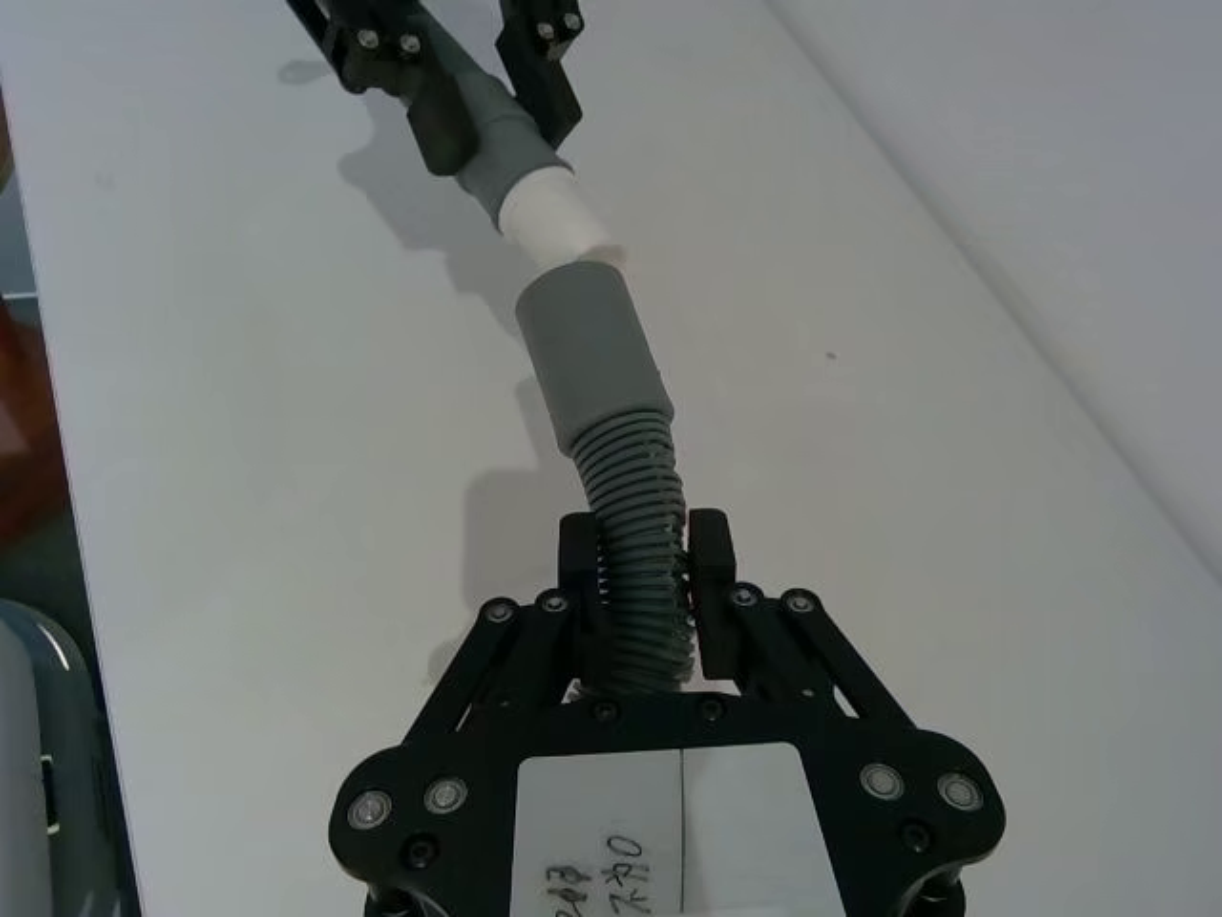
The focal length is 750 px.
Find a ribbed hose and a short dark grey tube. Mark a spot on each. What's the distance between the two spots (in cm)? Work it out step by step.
Ribbed hose: pixel (625, 453), depth ≈ 17.1 cm
Short dark grey tube: pixel (579, 323), depth ≈ 17.8 cm
Gap in the image plane ≈ 3.3 cm
Depth gap = 17.8 - 17.1 = 0.7 cm
Total distance = √(gap in the image plane² + depth gap²) = √(3.3² + 0.7²) = 3.4 cm
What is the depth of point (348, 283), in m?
0.31
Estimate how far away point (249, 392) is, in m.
0.27
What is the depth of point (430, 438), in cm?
28.6
